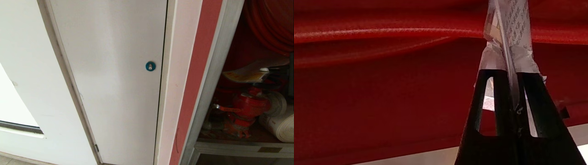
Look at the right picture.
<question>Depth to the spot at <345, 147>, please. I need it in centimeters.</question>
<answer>25.0</answer>
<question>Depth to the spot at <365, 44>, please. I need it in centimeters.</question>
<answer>28.4</answer>
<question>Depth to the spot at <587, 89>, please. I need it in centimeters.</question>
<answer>31.7</answer>
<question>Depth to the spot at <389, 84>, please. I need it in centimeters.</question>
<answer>28.1</answer>
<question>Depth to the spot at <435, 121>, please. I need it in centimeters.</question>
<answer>26.9</answer>
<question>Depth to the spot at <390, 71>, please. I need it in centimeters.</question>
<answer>28.7</answer>
